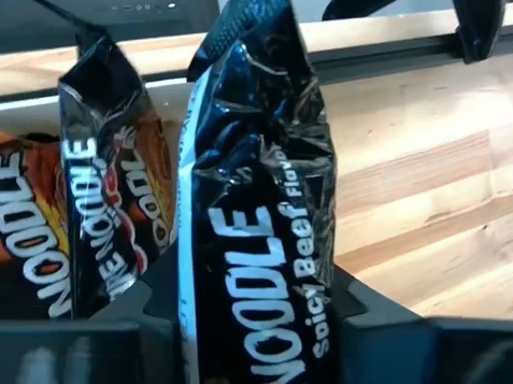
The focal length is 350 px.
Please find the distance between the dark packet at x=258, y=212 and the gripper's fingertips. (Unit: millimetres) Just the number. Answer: 51
